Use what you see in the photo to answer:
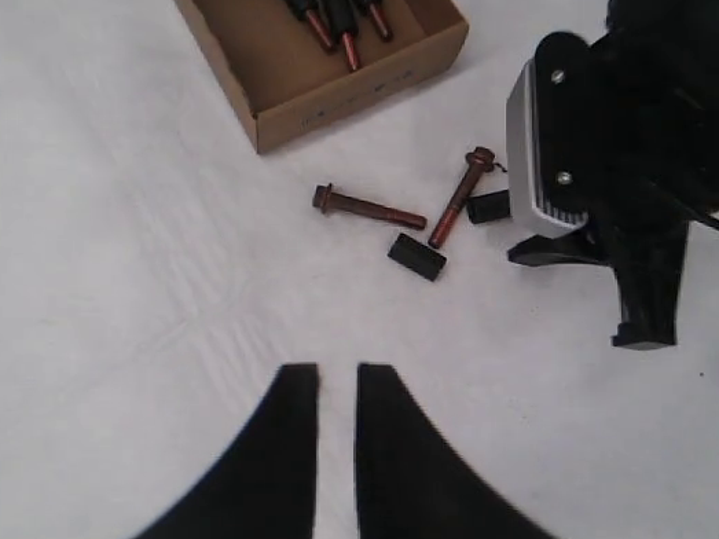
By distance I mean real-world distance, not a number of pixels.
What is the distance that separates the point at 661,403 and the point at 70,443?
34.7 cm

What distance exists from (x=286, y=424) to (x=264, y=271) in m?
0.331

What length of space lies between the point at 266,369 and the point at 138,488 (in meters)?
0.095

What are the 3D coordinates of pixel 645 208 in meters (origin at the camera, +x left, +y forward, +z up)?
(-0.113, 0.275, 0.025)

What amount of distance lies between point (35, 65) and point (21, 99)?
0.026 m

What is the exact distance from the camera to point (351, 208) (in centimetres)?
42.4

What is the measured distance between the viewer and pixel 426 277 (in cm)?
42.2

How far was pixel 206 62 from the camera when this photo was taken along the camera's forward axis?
17.62 inches

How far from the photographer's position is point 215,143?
0.435 meters

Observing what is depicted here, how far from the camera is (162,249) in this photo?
41.5 centimetres

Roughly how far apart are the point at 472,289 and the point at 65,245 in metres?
0.252

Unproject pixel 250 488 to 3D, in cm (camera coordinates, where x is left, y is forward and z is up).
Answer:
(1.2, 7.8, -2.5)

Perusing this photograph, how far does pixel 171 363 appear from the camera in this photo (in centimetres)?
40.1

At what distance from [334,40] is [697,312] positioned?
29.2 centimetres

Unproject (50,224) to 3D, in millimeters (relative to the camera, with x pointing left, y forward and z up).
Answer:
(189, 410, 27)

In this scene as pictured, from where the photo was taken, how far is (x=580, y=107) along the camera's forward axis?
10.72 inches

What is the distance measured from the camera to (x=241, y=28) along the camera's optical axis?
1.463 ft

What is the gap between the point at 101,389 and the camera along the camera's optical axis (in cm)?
39.2
